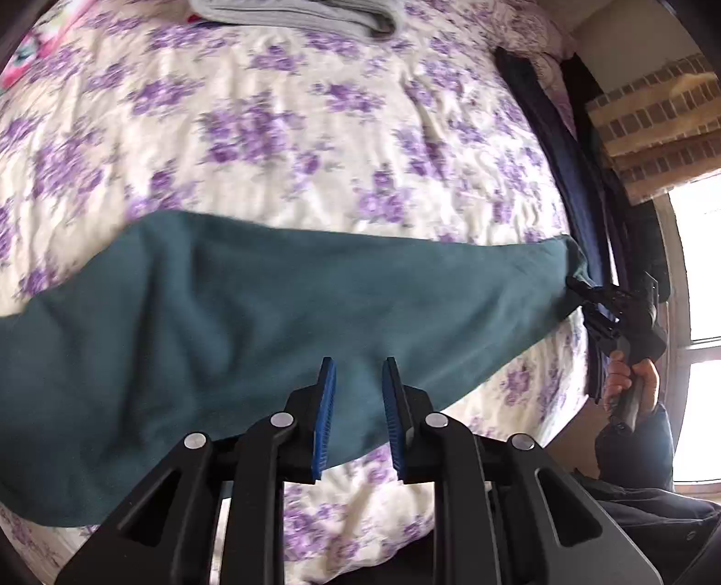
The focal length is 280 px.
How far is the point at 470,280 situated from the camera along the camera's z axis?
0.708ft

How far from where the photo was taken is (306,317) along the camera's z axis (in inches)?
5.88

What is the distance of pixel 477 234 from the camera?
241 millimetres

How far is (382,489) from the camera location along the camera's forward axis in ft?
0.511

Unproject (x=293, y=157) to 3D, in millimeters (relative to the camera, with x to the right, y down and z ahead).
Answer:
(-46, -93, 174)

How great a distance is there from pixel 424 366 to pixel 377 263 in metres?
0.078

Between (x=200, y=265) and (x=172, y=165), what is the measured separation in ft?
0.259

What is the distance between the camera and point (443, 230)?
22.2 cm

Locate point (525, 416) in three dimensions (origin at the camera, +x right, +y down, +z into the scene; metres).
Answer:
(0.172, 0.128, 0.236)

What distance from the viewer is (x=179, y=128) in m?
0.143

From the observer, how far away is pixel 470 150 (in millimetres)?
264

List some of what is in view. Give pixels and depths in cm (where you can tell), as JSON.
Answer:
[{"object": "floral bedspread", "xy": [267, 133], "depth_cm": 17.0}, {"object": "folded grey garment", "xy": [295, 14]}, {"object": "window", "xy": [700, 317]}]

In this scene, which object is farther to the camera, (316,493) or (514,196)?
(514,196)

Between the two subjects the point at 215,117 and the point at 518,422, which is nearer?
the point at 215,117

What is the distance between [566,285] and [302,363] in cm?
35.3

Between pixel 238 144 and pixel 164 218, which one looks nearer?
pixel 164 218

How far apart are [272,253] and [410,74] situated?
269mm

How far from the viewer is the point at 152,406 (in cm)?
10.8
